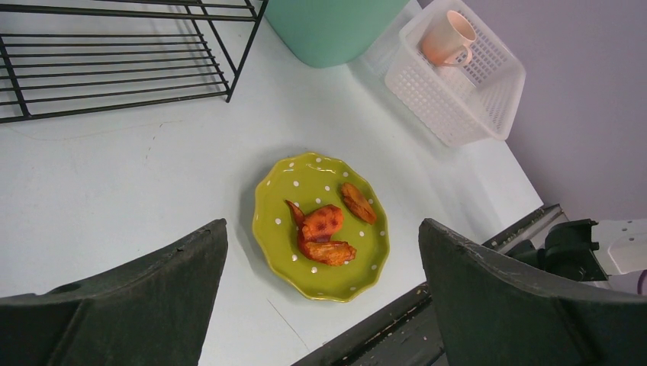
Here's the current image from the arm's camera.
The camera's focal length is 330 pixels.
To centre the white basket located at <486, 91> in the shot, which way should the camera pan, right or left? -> right
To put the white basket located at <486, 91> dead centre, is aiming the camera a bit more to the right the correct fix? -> yes
